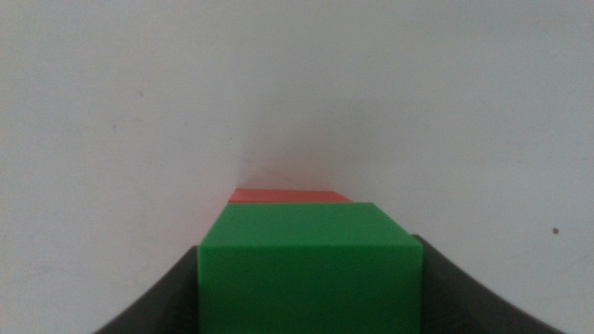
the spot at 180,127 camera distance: 0.197 m
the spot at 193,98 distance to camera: 0.197 m
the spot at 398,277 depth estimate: 0.103 m
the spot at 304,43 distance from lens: 0.201 m
